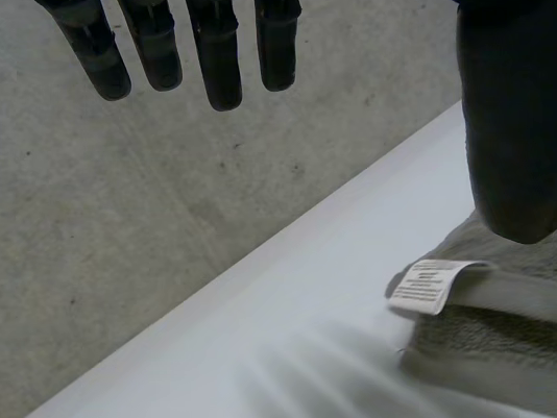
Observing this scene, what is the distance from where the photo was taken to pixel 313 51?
2.496 feet

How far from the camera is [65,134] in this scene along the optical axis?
2.039 ft

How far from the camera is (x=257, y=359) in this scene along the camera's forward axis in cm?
36.3

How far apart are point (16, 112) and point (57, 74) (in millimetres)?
82

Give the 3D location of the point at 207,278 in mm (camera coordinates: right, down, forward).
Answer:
(-119, 116, 686)

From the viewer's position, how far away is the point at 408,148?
0.747 meters

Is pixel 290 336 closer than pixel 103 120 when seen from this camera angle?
Yes

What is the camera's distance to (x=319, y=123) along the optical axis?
0.762m

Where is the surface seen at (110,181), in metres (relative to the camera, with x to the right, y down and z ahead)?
(-0.262, -0.042, 0.641)

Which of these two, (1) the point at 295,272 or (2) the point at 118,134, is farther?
(2) the point at 118,134

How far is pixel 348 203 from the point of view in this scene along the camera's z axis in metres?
0.641

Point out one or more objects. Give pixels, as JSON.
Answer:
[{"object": "label", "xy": [433, 285]}, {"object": "towel", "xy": [536, 347]}]

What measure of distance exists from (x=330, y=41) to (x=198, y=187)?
37.6 cm

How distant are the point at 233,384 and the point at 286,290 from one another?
139 mm

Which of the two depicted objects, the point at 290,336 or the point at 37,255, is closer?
the point at 290,336

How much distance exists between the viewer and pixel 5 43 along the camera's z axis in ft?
1.961

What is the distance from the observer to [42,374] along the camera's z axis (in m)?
0.606

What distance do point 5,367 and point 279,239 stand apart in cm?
44.0
